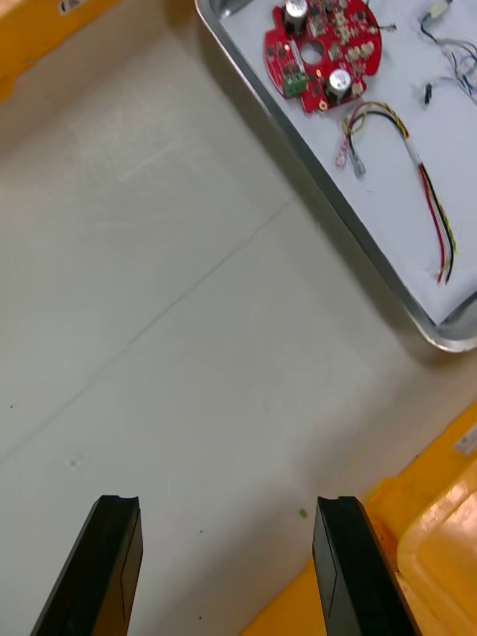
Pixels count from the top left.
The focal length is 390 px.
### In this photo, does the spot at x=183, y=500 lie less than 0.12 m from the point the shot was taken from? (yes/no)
no

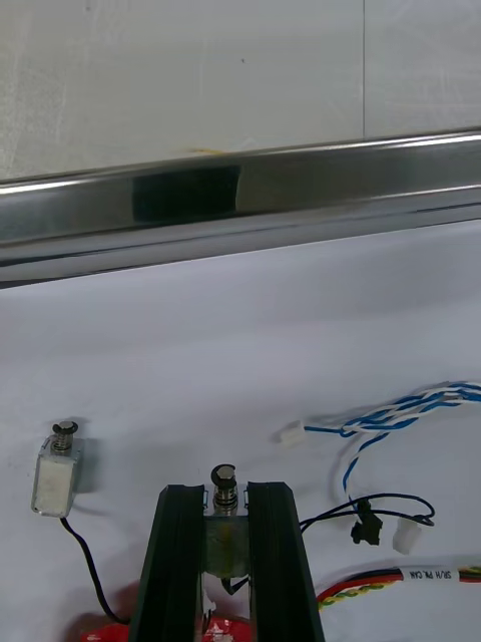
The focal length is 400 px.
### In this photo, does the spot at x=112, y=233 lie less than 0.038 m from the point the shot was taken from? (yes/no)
no

